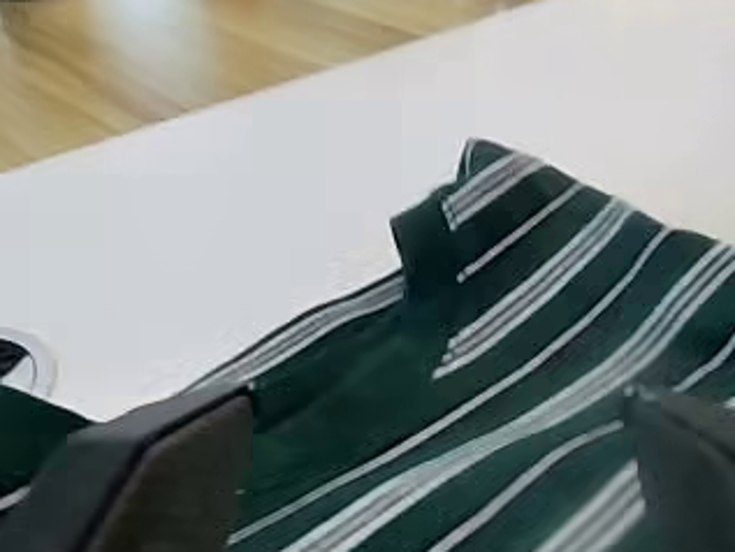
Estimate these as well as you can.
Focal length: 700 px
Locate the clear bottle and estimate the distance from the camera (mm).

no clear bottle visible

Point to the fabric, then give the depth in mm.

x=585, y=492, 174 mm

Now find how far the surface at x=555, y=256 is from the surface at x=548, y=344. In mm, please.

37

